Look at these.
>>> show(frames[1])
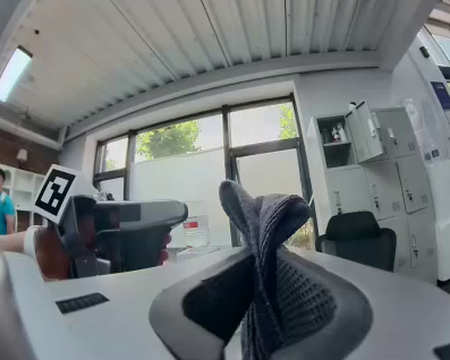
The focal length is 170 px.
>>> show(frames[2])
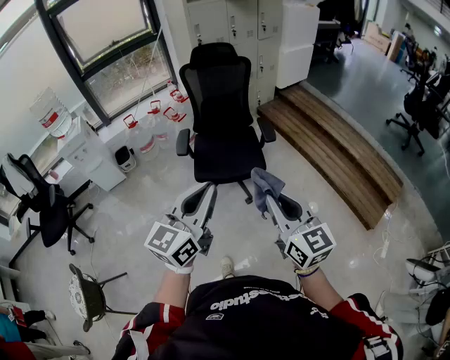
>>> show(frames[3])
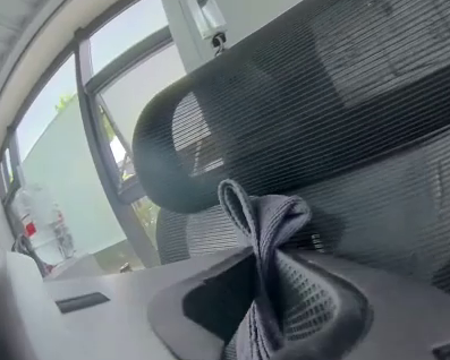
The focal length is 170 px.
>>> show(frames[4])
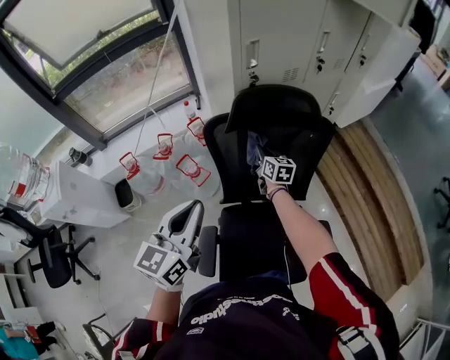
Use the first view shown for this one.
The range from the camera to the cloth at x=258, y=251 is 10 cm.
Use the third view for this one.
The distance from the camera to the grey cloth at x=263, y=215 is 11 cm.
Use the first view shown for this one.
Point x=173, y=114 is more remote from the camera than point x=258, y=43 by 90 cm.
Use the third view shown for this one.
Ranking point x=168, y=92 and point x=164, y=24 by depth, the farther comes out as point x=164, y=24.
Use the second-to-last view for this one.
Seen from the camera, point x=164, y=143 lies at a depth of 18 cm.
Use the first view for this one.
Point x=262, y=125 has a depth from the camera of 221 cm.
